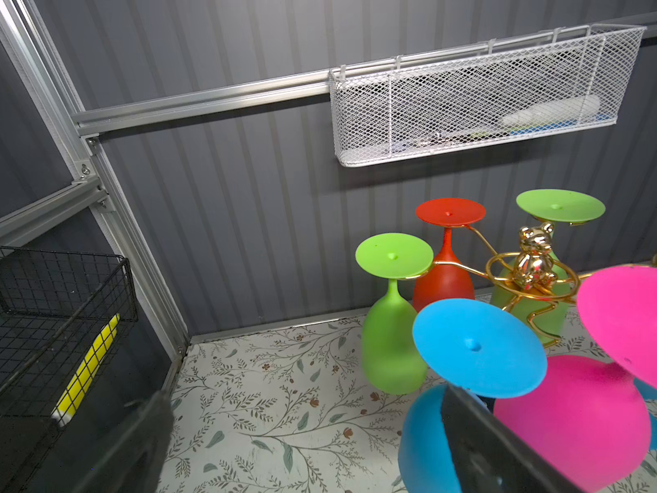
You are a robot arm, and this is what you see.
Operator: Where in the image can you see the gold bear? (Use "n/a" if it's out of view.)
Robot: [533, 260]
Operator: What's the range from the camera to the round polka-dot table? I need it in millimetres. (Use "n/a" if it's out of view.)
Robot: n/a
